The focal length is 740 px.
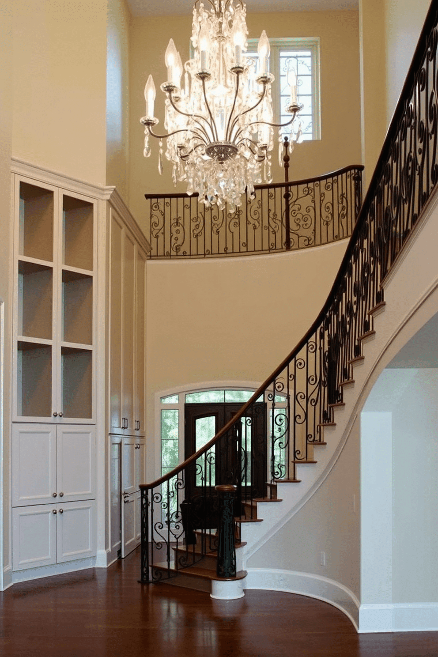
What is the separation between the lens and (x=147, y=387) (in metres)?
10.9

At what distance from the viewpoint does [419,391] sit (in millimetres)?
5852

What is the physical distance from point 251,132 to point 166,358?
458 centimetres

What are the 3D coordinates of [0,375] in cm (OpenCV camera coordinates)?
(-207, 45, 698)

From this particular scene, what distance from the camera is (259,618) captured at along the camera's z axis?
5.99 metres

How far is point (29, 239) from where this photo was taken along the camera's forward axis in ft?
27.0

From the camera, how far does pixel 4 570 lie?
22.9 ft

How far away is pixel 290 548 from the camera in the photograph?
276 inches

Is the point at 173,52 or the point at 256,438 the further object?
the point at 256,438

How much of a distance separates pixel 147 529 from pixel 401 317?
12.7 ft

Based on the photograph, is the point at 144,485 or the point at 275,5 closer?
the point at 144,485

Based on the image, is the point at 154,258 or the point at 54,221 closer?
the point at 54,221

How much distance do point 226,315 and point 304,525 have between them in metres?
4.42

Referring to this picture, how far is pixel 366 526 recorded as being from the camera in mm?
5719

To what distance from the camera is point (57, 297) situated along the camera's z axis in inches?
315

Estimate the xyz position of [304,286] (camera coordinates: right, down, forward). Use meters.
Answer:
(1.23, -0.60, 10.51)

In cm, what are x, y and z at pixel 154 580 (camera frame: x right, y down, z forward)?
(-65, 254, 742)

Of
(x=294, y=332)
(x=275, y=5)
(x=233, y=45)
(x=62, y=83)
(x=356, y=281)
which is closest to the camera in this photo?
(x=356, y=281)

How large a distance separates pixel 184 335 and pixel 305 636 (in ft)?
19.5

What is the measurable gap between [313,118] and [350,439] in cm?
806

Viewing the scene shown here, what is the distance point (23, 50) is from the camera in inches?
333

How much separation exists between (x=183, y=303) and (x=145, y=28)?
17.1 ft

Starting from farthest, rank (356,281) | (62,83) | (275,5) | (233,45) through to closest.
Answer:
(275,5)
(62,83)
(233,45)
(356,281)
